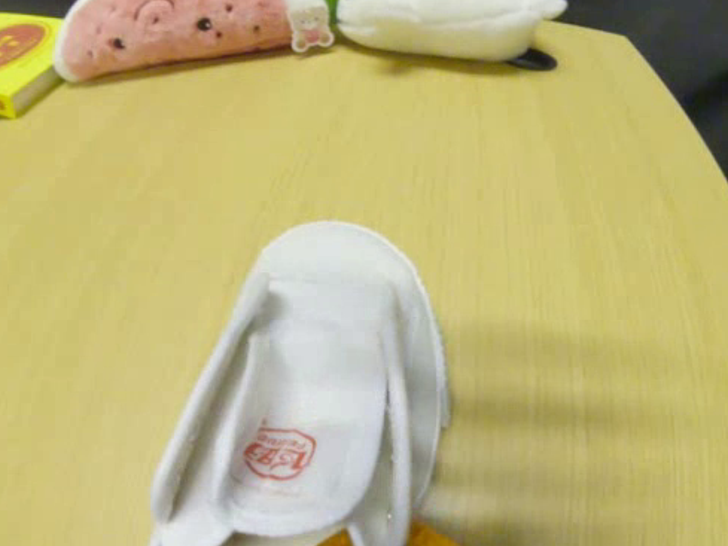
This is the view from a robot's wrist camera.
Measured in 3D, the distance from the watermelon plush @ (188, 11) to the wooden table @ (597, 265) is 42 cm.
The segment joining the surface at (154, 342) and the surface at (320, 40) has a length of 35 cm.
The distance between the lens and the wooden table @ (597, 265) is 24 cm.
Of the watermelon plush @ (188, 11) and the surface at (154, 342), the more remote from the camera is the watermelon plush @ (188, 11).
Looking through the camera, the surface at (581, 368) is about 20 cm away.
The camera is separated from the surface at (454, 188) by 28 cm.
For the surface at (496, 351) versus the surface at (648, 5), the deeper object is the surface at (648, 5).
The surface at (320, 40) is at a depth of 41 cm.
